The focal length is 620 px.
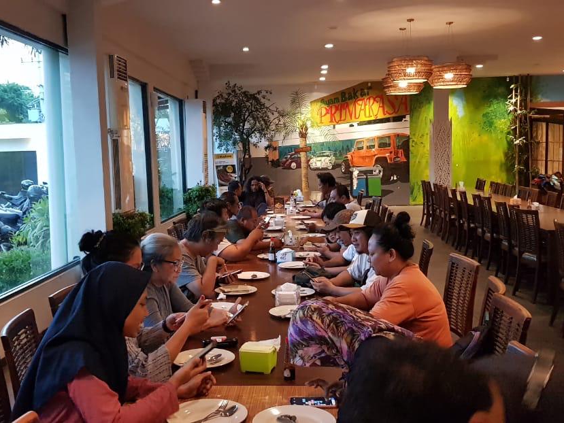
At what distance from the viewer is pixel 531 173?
1577 centimetres

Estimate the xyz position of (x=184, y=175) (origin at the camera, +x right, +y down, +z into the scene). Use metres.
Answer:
(-1.85, -0.67, 11.62)

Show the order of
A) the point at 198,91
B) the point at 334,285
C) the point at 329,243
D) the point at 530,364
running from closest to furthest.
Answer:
the point at 530,364 < the point at 334,285 < the point at 329,243 < the point at 198,91

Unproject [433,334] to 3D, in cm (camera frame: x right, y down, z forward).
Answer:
(66, 54, 274)

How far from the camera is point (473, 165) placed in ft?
52.6

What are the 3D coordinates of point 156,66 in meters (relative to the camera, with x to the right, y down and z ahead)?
(-1.81, -2.08, 8.84)

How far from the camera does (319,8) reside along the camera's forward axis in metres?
7.51

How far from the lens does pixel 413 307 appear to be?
271 centimetres

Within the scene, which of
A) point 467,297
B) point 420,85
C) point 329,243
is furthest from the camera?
point 420,85

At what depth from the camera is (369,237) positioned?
4.03 m

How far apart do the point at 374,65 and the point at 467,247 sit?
5.04 m

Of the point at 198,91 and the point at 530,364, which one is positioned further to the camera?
the point at 198,91

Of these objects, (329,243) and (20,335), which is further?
(329,243)

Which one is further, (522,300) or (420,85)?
(420,85)

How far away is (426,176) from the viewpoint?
16.0 metres

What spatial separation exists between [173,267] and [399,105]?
1373 cm

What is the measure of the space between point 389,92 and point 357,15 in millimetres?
2881

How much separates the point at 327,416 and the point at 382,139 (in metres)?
14.6

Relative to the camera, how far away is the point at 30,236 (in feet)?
16.8

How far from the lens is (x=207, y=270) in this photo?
155 inches

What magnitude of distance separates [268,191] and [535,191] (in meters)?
4.56

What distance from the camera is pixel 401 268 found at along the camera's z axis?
2.93 meters

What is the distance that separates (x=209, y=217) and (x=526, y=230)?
4201 millimetres
